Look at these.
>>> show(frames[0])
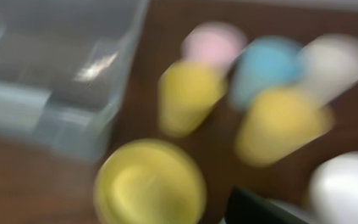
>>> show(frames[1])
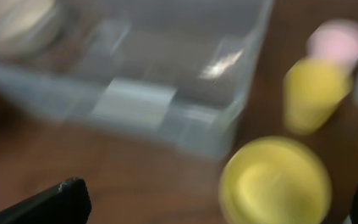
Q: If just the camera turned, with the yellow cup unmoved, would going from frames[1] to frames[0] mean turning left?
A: no
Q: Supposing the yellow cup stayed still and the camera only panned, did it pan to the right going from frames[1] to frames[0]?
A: yes
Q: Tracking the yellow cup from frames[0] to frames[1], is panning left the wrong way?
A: yes
